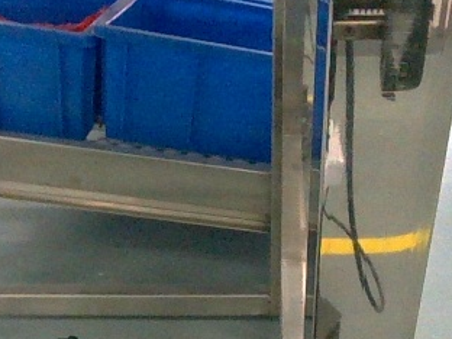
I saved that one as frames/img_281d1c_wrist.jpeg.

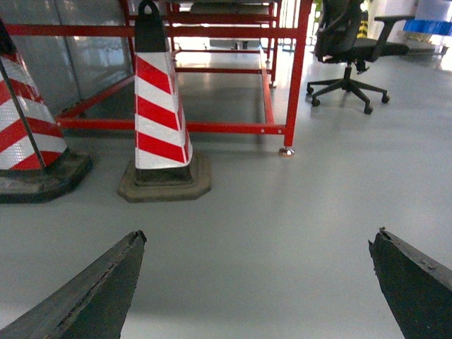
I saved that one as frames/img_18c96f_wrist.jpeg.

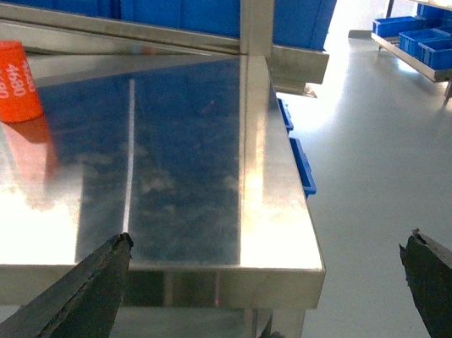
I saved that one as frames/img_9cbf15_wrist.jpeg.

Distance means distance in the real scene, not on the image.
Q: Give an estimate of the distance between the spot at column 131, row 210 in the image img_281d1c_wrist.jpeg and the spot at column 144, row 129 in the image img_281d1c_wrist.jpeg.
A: Straight line: 12.6 cm.
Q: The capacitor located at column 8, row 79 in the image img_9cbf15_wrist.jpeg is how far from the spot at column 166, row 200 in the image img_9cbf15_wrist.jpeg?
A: Best guess: 25.1 cm.
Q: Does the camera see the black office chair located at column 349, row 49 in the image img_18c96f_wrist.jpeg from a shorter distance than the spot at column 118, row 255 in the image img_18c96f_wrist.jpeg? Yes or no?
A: no
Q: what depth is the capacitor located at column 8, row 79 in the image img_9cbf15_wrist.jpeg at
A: It's roughly 37.7 cm from the lens.
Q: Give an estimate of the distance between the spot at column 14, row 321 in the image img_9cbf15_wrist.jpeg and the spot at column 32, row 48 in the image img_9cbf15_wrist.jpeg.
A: Straight line: 79.0 cm.
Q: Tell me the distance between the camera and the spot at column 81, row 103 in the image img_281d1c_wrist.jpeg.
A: The depth is 88.3 cm.
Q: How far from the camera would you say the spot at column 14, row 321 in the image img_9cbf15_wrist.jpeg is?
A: About 6.8 cm from the camera.
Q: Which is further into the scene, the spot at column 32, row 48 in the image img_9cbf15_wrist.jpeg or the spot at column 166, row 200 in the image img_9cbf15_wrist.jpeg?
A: The spot at column 32, row 48 in the image img_9cbf15_wrist.jpeg lies farther out.
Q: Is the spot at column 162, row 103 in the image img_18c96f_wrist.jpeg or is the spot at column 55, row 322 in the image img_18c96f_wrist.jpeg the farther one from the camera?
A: The spot at column 162, row 103 in the image img_18c96f_wrist.jpeg, I'd say.
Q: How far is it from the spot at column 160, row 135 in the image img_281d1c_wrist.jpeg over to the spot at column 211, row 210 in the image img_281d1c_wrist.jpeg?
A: Best guess: 14.1 cm.
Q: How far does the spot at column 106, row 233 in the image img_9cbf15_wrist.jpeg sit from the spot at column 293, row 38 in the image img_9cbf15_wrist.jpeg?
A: My estimate is 66.0 cm.
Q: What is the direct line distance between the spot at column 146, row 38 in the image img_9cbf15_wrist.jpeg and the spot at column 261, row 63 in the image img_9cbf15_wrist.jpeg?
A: I get 26.3 cm.
